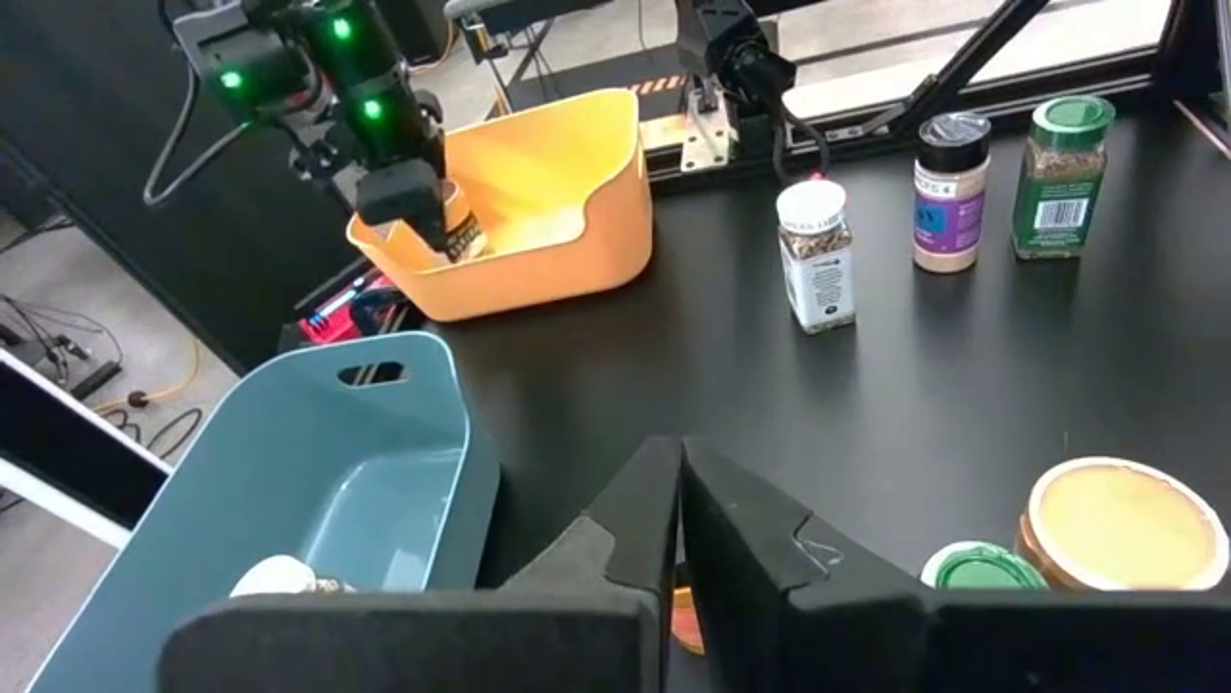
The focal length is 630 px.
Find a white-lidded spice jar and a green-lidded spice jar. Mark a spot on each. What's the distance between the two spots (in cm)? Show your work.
White-lidded spice jar: at (814, 231), depth: about 41.5 cm
Green-lidded spice jar: at (1066, 143), depth: about 39.8 cm
Offset across the image: about 16.8 cm
Depth offset = 41.5 - 39.8 = 1.7 cm
Total distance = sqrt(offset across the image^2 + depth offset^2) = sqrt(16.8^2 + 1.7^2) = 16.9 cm
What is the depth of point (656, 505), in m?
0.08
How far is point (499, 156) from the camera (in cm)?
66.9
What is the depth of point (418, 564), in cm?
44.0
